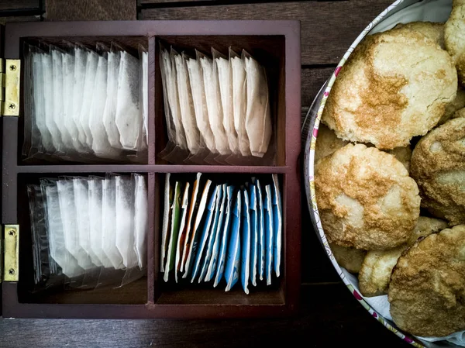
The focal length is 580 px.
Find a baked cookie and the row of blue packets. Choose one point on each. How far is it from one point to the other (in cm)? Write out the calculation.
Baked cookie: at (390, 90), depth ≈ 32.8 cm
Row of blue packets: at (222, 232), depth ≈ 35.5 cm
Difference across the image ≈ 12.7 cm
Depth difference = 35.5 - 32.8 = 2.7 cm
Total distance = √(difference across the image² + depth difference²) = √(12.7² + 2.7²) = 13.0 cm
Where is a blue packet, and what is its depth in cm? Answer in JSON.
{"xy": [246, 242], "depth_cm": 35.5}
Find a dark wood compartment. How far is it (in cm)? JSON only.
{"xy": [62, 289], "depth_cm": 37.4}
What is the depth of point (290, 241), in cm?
33.8
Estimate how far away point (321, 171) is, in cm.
34.2
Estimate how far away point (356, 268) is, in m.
0.356
